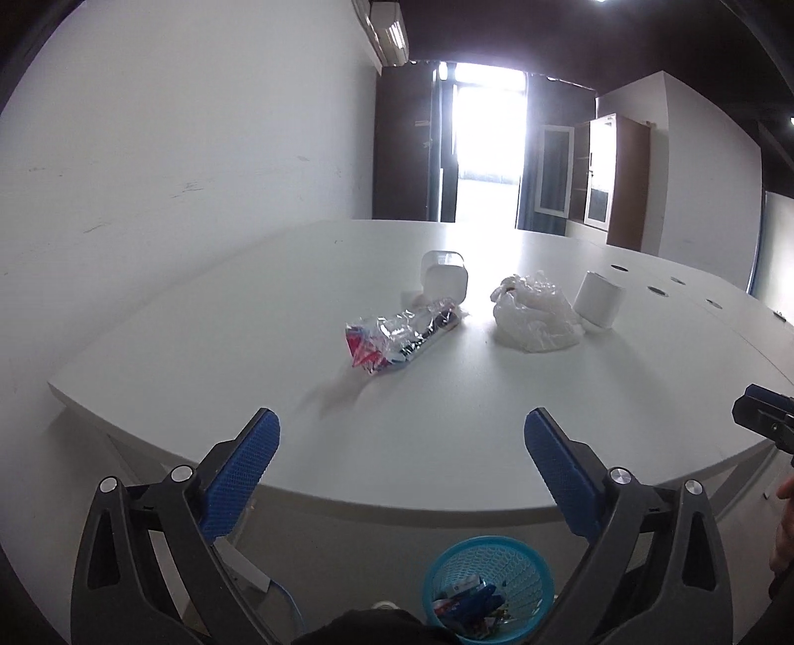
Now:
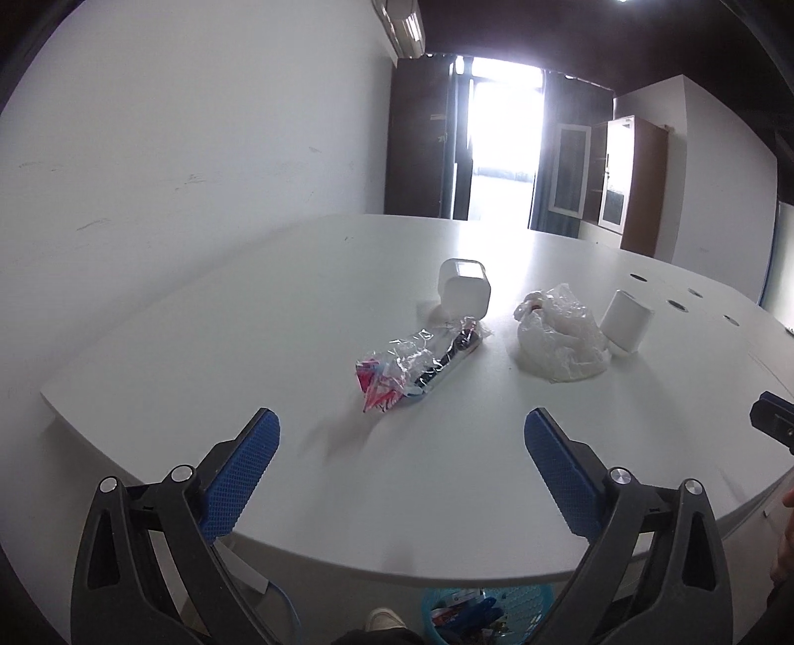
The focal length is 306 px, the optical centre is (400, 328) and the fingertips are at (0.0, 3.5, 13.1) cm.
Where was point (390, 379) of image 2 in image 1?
[375, 342]
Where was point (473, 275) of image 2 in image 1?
[451, 263]
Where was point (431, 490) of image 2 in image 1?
[415, 439]
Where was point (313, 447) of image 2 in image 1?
[309, 405]
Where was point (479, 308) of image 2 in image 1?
[457, 293]
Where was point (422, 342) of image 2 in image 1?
[405, 320]
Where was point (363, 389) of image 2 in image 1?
[352, 352]
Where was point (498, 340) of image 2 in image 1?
[476, 320]
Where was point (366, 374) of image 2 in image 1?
[354, 338]
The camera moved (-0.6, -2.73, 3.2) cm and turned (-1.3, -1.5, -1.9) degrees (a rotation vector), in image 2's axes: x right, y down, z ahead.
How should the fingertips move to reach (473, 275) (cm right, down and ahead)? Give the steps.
Same point in image 1: (451, 263)
Lens distortion: small
Without the rotation = (451, 263) rotated by (1.3, 1.5, 1.9) degrees = (462, 257)
Shift in y = 257 - 275 = -18 px
Pixels from centre = 257 - 328 = -71 px
Depth = (focal length · move down - pixels from centre · move ahead) / shift = (306 · (-2.73) - (-71) · 3.2) / (-18) = (-835.38 - (-227.2)) / (-18) = -608.18 / (-18) = 33.8 cm
Right of the camera ≈ 8.3 cm
Down from the camera ≈ -6.1 cm
Offset = (right, down, depth) - fingertips = (8.3, -6.1, 33.8) - (0.0, 3.5, 13.1) = (8.3, -9.6, 20.7) cm
Would the fingertips close on that exact spot? no
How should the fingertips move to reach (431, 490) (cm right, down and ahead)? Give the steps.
Same point in image 1: (415, 439)
Lens distortion: too large to triangulate
Depth by eye ≈ 16.0 cm
Right of the camera ≈ 1.8 cm
Down from the camera ≈ 9.4 cm
Offset = (right, down, depth) - fingertips = (1.8, 9.4, 16.0) - (0.0, 3.5, 13.1) = (1.8, 5.9, 2.9) cm
Would the fingertips close on that exact spot? no
